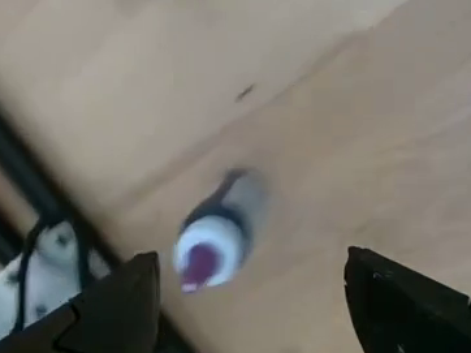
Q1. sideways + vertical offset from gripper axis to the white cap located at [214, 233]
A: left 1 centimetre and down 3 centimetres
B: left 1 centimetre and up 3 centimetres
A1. A: left 1 centimetre and down 3 centimetres

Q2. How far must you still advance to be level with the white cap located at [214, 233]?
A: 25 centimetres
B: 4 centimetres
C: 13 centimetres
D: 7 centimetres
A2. D: 7 centimetres

